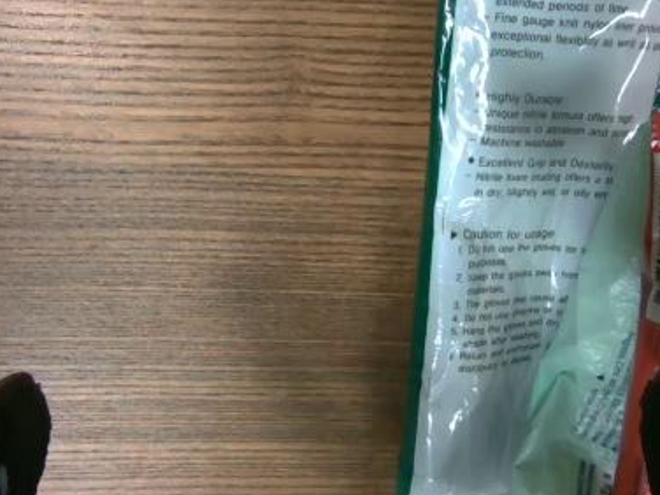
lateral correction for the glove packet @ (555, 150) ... Right
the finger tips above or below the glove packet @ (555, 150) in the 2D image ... Below
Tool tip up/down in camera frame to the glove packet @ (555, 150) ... Up
